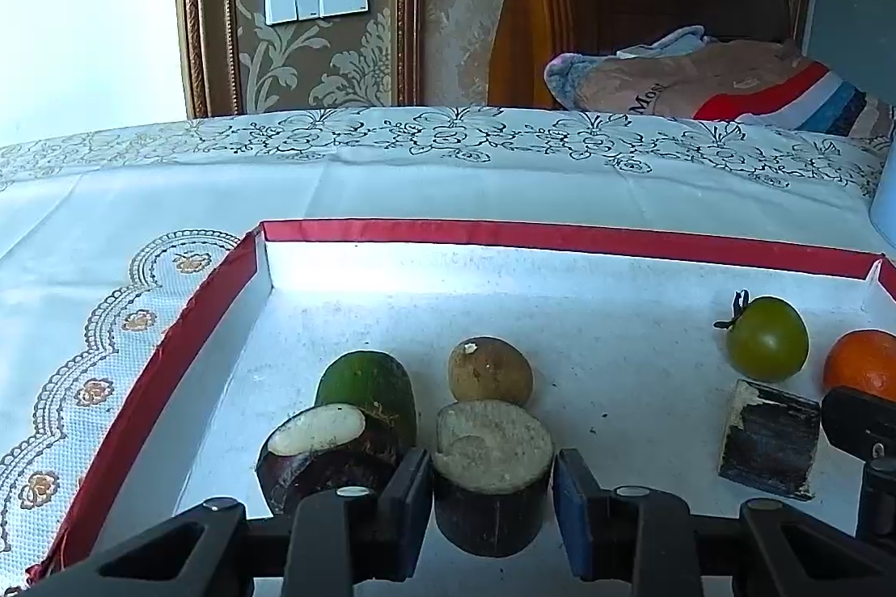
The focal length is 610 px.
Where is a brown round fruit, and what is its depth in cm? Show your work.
Location: (490, 371)
Opposite edges: (448, 366), (533, 374)
Span in pixels = sqrt((533 - 448)^2 + (374 - 366)^2) = 85 px
Real span ≈ 2.9 cm
Distance from the camera = focal length * real span / span in pixels = 610 * 2.9 / 85 = 20.8 cm
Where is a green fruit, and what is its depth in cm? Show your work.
Location: (367, 383)
Opposite edges: (327, 366), (416, 414)
Span in pixels = sqrt((416 - 327)^2 + (414 - 366)^2) = 101 px
Real span ≈ 3.3 cm
Distance from the camera = focal length * real span / span in pixels = 610 * 3.3 / 101 = 19.9 cm
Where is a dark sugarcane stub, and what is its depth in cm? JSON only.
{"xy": [492, 476], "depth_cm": 15.1}
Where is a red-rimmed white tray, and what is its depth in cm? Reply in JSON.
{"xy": [565, 237], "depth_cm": 26.8}
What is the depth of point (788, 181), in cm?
44.2
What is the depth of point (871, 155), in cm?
55.1
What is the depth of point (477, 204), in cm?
36.1
